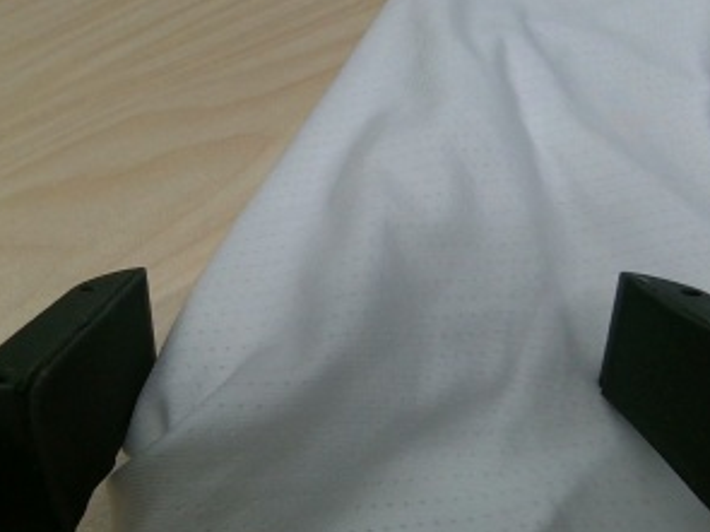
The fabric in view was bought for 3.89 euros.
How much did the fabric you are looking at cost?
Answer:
3.89 euros
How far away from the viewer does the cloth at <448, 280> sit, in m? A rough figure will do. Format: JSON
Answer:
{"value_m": 0.10}
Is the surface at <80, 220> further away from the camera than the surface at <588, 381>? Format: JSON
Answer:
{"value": true}
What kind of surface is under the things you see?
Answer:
A light wood-grain surface
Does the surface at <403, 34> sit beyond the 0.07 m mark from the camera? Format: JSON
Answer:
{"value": true}
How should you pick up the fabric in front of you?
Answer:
Pinch a raised fold gently
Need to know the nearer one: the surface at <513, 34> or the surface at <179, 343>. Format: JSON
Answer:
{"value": "surface at <179, 343>"}
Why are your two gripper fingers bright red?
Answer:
They aren't red; they're black
